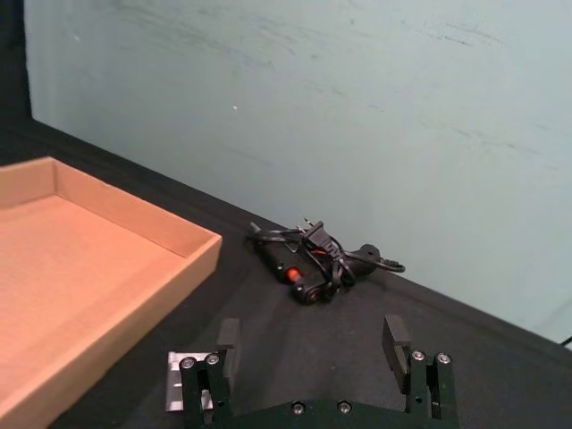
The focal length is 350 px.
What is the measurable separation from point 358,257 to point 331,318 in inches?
2.62

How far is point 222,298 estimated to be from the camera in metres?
0.303

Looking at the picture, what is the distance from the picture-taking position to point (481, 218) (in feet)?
2.123

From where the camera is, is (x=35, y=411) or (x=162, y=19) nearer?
(x=35, y=411)

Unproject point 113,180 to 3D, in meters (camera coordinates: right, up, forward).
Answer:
(-0.208, 0.043, 0.425)

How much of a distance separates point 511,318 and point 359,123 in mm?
495

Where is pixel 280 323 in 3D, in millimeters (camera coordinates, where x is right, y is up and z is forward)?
(-4, -91, 297)

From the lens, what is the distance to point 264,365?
0.256 m

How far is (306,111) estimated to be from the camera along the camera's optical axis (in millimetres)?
676

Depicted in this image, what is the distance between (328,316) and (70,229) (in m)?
0.252

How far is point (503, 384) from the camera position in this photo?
1.008ft

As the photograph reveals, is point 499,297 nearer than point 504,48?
No

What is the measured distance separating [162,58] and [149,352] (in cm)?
66.8

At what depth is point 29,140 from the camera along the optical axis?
45.3 cm

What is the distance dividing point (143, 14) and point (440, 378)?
823 millimetres

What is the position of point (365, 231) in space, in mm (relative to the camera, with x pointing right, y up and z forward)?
(165, -33, 731)

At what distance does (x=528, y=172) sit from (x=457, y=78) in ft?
0.662

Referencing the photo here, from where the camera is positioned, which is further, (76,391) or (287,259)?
(287,259)

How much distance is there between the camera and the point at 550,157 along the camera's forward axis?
576 millimetres

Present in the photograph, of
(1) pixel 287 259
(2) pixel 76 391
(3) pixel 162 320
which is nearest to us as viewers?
(2) pixel 76 391

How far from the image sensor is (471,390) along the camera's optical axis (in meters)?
0.291

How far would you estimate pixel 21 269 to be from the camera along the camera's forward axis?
0.268 meters

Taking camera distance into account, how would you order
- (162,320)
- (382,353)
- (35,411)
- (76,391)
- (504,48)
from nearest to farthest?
1. (35,411)
2. (76,391)
3. (162,320)
4. (382,353)
5. (504,48)
